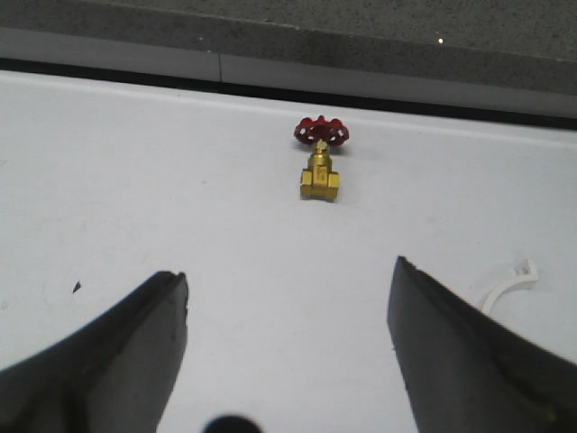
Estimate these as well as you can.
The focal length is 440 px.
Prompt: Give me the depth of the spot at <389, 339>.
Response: 34.7 cm

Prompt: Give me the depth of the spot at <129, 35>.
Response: 41.8 cm

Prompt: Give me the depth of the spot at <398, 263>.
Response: 11.9 cm

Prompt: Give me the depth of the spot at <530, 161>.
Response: 46.2 cm

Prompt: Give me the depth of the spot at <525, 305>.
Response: 37.4 cm

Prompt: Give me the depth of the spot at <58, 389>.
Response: 6.4 cm

